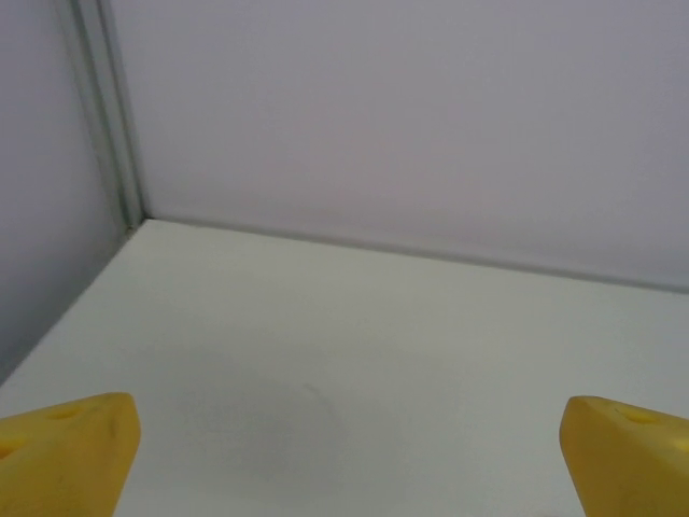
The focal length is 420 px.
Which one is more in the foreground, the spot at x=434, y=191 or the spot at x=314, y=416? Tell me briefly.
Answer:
The spot at x=314, y=416, it seems.
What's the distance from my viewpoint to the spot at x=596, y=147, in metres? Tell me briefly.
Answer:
0.437 m.
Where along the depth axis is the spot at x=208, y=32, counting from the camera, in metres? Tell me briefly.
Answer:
About 0.407 m.
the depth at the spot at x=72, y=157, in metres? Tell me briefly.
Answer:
0.435 m.
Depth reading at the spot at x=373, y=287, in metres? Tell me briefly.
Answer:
Looks like 0.437 m.
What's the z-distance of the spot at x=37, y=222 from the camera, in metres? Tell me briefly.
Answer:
It's about 0.402 m away.
